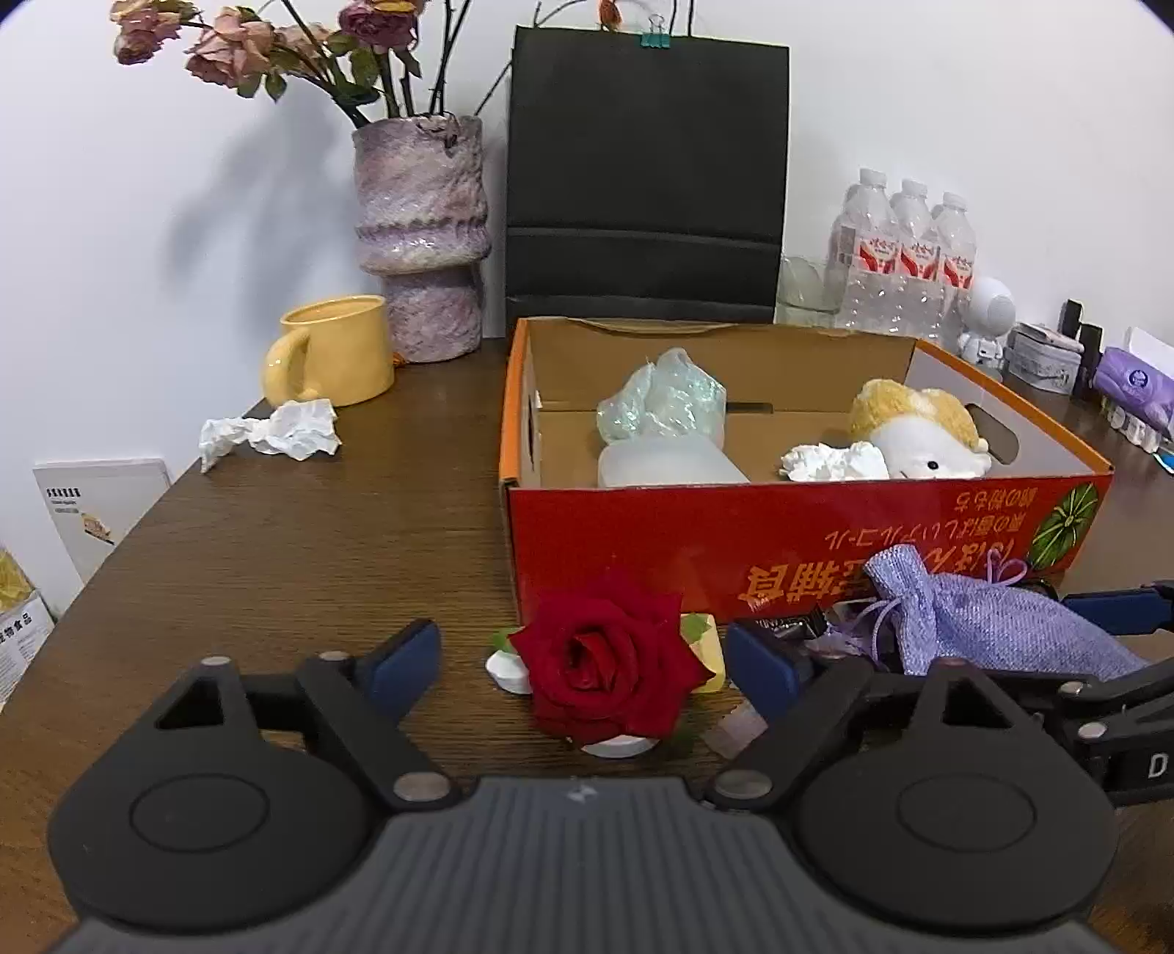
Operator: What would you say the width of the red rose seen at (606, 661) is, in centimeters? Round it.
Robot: 5 cm
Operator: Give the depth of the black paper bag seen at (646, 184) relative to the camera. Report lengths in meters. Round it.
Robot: 0.43 m
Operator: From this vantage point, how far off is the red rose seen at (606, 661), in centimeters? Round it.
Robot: 15 cm
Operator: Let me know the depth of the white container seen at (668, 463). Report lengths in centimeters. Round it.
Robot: 25 cm
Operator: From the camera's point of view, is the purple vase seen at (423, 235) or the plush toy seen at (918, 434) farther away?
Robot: The purple vase
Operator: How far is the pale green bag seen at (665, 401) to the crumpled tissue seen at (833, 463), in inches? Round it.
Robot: 4 in
